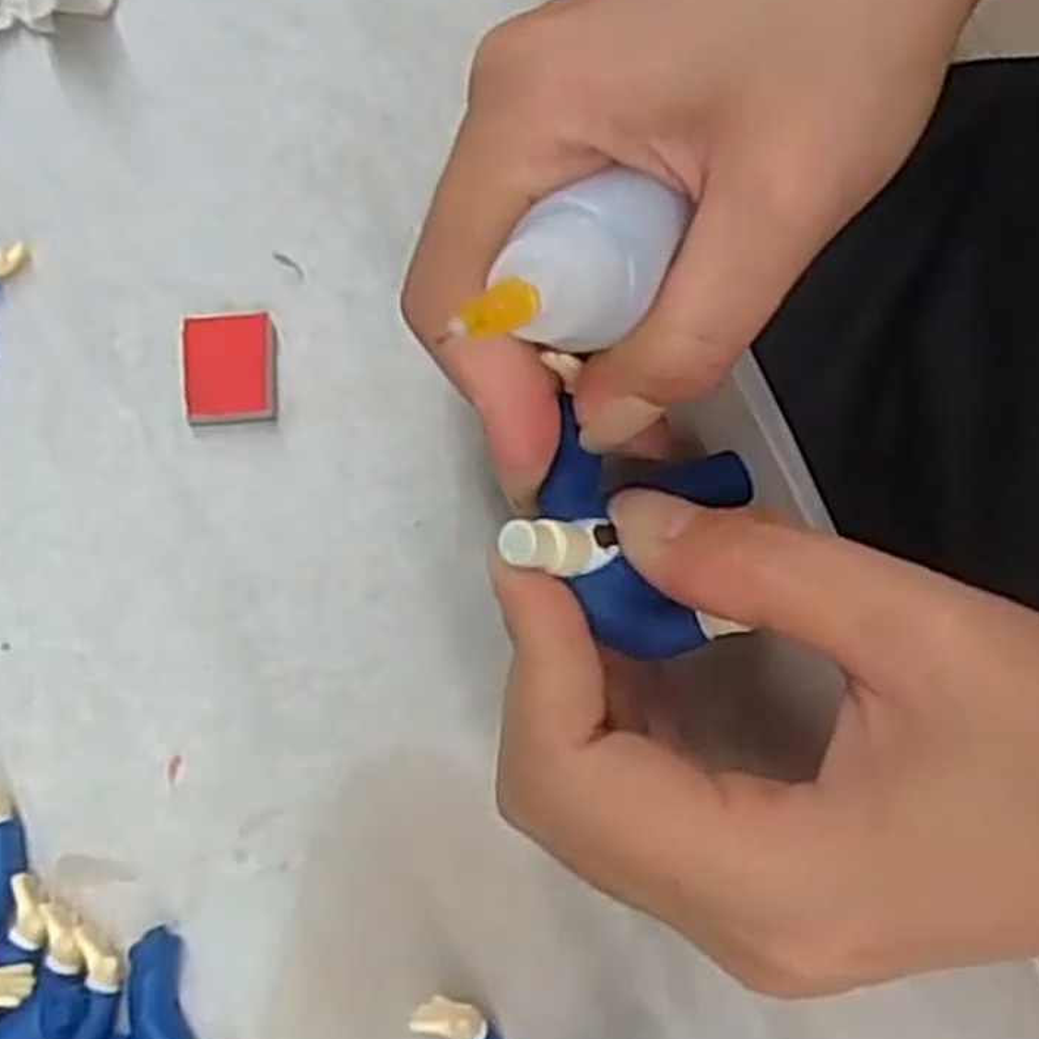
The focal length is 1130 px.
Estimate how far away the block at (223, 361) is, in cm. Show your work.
Opposite edges: (228, 313), (228, 424)
Real size ≈ 2.3 cm
Apparent size = 424 − 313 = 111 px
Depth = focal length × real size / apparent size = 1130 × 2.3 / 111 = 23.4 cm
